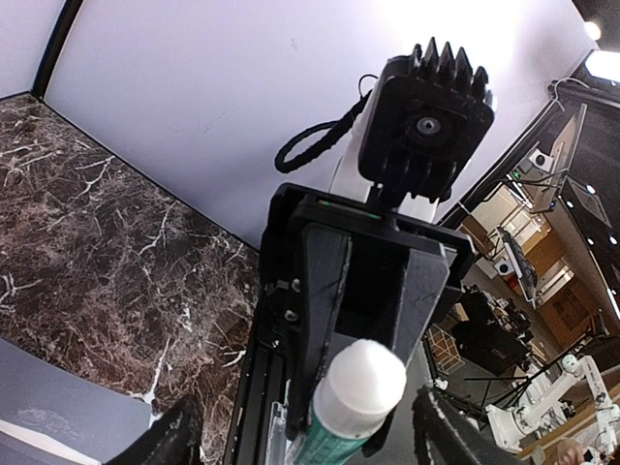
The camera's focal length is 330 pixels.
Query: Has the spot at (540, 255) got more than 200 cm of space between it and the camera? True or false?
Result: true
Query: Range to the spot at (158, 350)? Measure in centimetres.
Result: Roughly 40 cm from the viewpoint.
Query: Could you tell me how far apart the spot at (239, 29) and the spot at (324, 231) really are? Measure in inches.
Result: That's roughly 24 in.
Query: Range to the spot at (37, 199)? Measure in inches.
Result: 16 in or so.
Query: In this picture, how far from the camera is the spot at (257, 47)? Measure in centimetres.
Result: 58 cm.
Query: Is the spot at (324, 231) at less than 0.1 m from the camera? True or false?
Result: false
